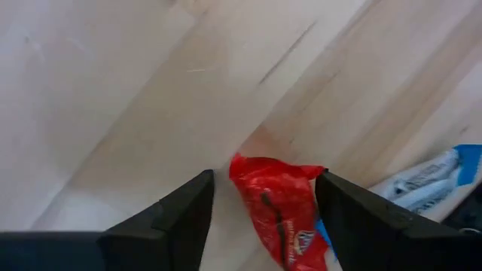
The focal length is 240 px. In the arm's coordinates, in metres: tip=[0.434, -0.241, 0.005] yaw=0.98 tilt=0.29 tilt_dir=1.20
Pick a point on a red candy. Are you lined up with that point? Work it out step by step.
Red candy: at (279, 207)
Going straight down, the gripper lands at: (265, 180)
Offset right in the image ≈ -0.002 m
Offset up in the image ≈ -0.003 m
Image right, in the arm's axes = (cos(yaw), sin(yaw)) = (cos(0.98), sin(0.98)) = (0.557, 0.830)
Image up, in the arm's axes = (-sin(yaw), cos(yaw)) = (-0.830, 0.557)
Move = offset right × image right + offset up × image up = -0.002 × (0.557, 0.830) + (-0.003) × (-0.830, 0.557) = (0.001, -0.003) m
Target = tip + move = (0.434, -0.241) + (0.001, -0.003) = (0.435, -0.244) m
Length of the move = √(0.001² + (-0.003)²) = 0.003 m
Lined up (within 0.02 m)? 0.003 < 0.02, so yes
